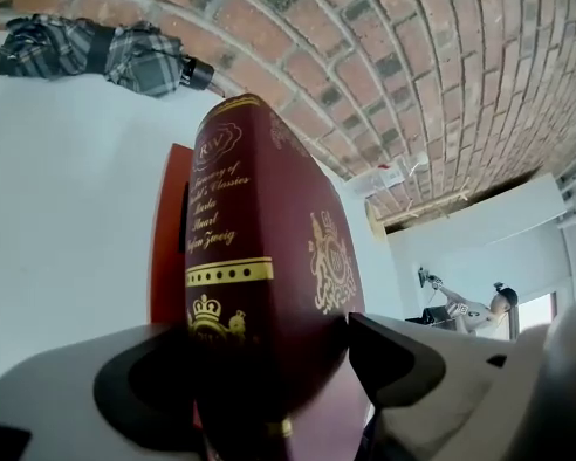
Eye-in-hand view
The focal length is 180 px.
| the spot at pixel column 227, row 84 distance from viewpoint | 22.0 cm |
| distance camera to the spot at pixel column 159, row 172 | 12.9 cm |
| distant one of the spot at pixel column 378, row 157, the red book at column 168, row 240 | The spot at pixel column 378, row 157 |
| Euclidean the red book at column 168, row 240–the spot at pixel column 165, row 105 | 17.4 cm |
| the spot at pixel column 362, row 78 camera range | 23.8 cm |
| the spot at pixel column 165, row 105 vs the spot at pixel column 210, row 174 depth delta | 6.4 cm |
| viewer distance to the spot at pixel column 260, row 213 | 8.0 cm |
